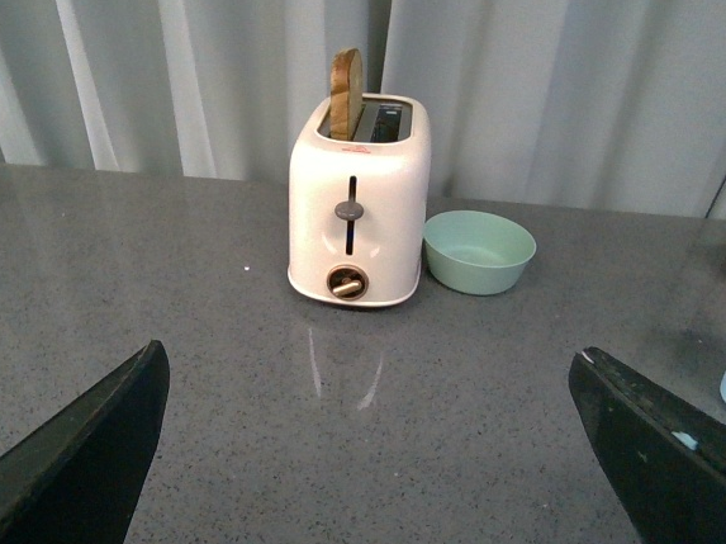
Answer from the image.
With the gripper as reference, the mint-green bowl at pixel (485, 268) sits to the right.
The cream toaster at pixel (359, 190) lies ahead of the gripper tips, along the gripper axis, by 31.9 centimetres.
The camera sees the mint-green bowl at pixel (485, 268) at a depth of 49.4 centimetres.
